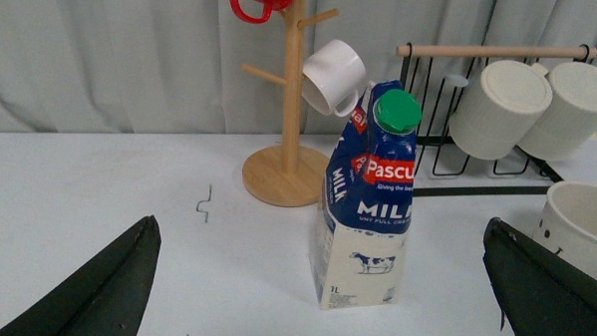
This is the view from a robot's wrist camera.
(1) If I want to set a napkin beside the cup near x=334, y=71 on the side away from the white mug near x=567, y=227, which side of the cup near x=334, y=71 is that in the image, left or right?
Solution: left
(2) To centre the white mug near x=567, y=227 by extending the frame, which side should I extend, right or left?
Solution: right
